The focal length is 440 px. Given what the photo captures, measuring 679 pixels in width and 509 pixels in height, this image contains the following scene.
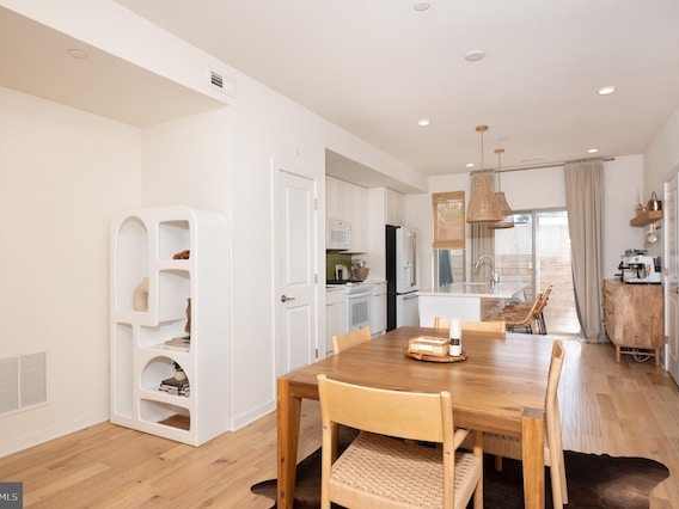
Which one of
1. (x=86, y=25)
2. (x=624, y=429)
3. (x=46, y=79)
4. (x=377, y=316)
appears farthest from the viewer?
(x=377, y=316)

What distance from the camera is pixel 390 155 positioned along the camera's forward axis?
6.03 metres

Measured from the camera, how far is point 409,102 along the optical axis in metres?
4.06

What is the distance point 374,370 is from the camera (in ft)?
6.55

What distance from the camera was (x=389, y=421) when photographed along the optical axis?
145 cm

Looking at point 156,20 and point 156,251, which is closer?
point 156,20

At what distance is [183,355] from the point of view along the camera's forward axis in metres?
2.94

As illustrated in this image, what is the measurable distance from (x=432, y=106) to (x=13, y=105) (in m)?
3.34

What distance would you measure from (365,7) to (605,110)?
308 cm

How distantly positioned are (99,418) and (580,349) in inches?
222

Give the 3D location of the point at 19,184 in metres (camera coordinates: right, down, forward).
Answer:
(-2.13, -0.47, 2.88)

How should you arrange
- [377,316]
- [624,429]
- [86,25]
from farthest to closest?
1. [377,316]
2. [624,429]
3. [86,25]

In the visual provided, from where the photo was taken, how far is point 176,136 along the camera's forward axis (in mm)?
3418

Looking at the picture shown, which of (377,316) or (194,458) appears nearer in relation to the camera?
(194,458)

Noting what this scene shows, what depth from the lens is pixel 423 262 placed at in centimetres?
770

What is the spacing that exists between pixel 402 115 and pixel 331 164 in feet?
3.47

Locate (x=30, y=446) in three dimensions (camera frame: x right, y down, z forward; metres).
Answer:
(-2.04, 1.27, 2.85)

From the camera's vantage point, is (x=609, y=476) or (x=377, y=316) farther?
(x=377, y=316)

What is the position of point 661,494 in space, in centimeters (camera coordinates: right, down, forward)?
(163, 121, 231)

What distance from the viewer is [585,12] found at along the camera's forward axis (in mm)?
2637

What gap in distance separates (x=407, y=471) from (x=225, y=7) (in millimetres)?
2516

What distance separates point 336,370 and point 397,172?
15.2 ft

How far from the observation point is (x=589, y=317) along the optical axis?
6462 millimetres
